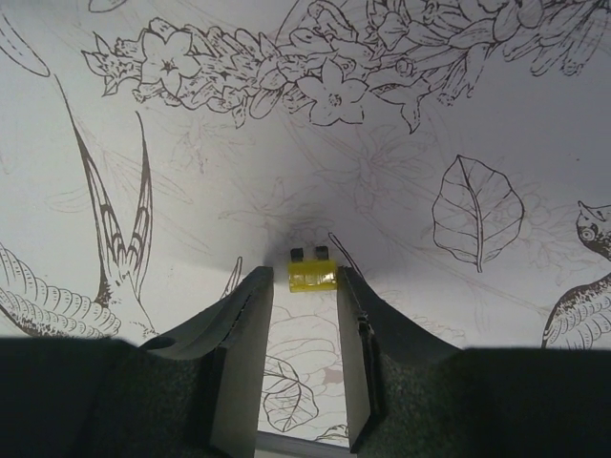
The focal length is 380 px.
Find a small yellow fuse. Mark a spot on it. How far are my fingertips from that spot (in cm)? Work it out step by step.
Where the fingertips would meet: pixel (294, 276), depth ≈ 14.9 cm
Small yellow fuse: pixel (312, 274), depth ≈ 14.7 cm
Forward = object depth − fingertip depth = 14.7 − 14.9 = -0.2 cm
Right of the fingertips ≈ 0.7 cm
Down from the fingertips ≈ -0.1 cm
Total distance = √(forward² + right² + down²) = √((-0.2)² + 0.7² + (-0.1)²) = 0.7 cm
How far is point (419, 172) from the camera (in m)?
0.129
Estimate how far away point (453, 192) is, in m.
0.133
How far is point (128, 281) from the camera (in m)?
0.156
